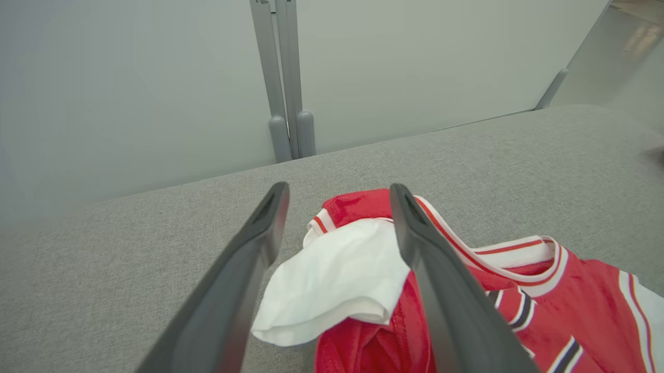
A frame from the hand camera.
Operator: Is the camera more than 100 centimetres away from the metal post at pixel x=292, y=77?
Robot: nope
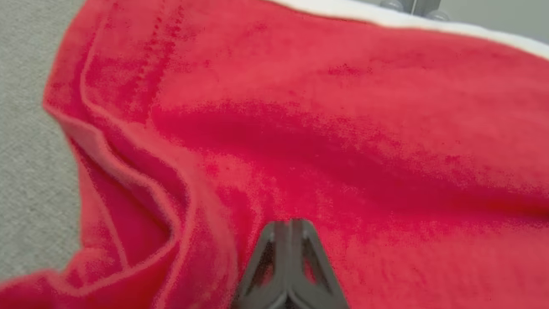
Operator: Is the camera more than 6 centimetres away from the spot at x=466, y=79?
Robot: yep
